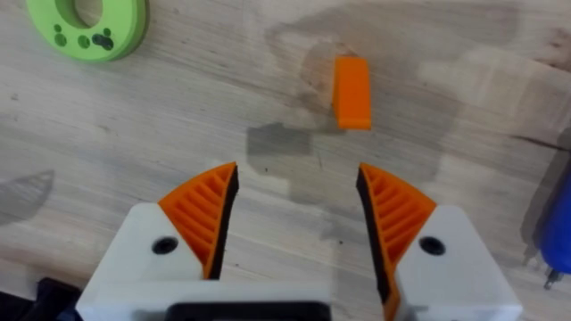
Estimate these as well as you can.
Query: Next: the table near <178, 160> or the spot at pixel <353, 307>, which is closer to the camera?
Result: The table near <178, 160> is in front.
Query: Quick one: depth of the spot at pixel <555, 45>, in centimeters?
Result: Roughly 25.1 centimeters from the viewpoint.
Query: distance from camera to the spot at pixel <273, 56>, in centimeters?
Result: 26.8 centimeters from the camera.
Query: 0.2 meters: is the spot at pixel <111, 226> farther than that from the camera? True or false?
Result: true
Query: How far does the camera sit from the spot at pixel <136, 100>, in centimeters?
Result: Approximately 29.0 centimeters.
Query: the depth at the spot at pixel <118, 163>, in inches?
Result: Roughly 12.3 inches from the viewpoint.
